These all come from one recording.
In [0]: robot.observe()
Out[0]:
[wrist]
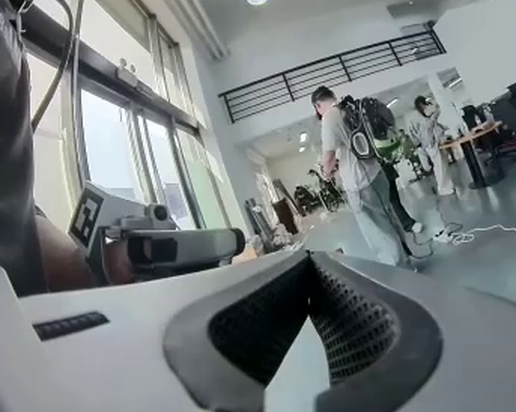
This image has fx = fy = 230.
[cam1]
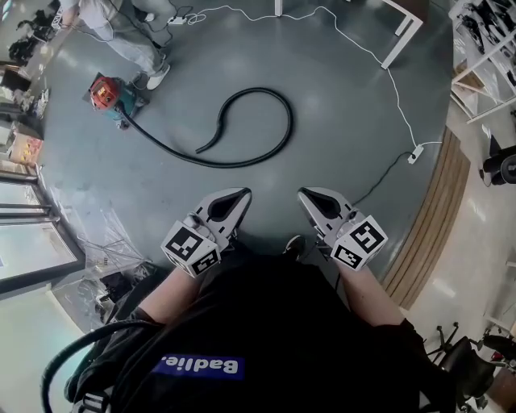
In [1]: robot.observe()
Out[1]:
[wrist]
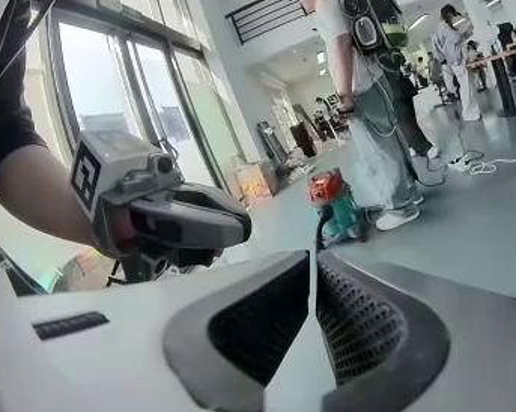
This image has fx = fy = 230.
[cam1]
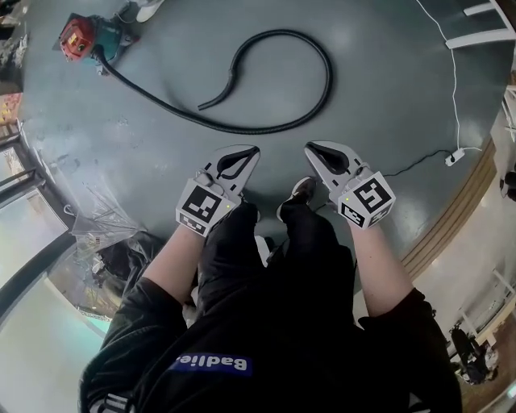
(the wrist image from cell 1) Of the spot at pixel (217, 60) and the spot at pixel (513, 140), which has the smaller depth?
the spot at pixel (513, 140)
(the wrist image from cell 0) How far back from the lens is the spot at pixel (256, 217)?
~440 centimetres
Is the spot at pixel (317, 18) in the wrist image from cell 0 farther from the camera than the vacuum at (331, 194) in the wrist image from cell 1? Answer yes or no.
yes
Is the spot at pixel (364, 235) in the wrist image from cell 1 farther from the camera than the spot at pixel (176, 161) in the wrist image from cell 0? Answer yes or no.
no
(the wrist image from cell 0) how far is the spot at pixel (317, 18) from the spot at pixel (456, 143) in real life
~477 centimetres
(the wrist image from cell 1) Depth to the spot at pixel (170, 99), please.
~254 centimetres
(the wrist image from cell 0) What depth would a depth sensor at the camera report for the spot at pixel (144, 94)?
~238 centimetres
